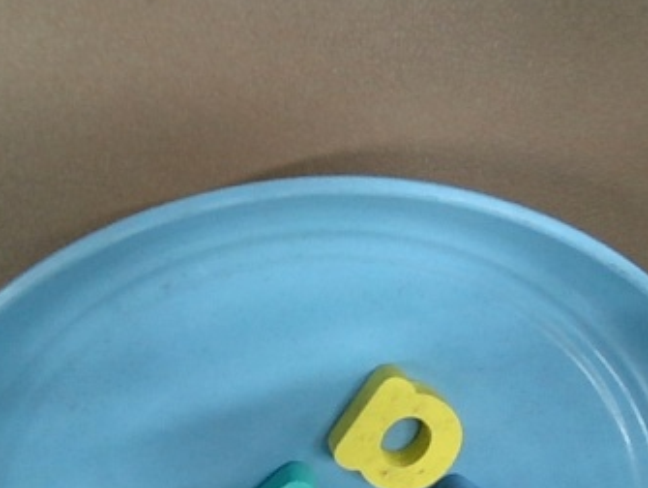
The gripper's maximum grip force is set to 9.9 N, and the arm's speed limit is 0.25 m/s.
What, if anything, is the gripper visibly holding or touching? Nothing visible; no gripper is in view.
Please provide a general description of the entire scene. A light blue plate with a raised rim rests on a plain brown surface. A yellow letter-shaped piece with a round hole lies on the plate. Parts of a green piece and a dark blue piece are visible at the bottom edge of the photo.
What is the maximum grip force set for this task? The maximum grip force is set to 9.9 N.
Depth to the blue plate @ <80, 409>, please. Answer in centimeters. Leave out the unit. 15.6
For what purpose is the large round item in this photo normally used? Serving or holding food.
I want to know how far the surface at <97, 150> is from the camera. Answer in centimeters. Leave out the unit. 14.8
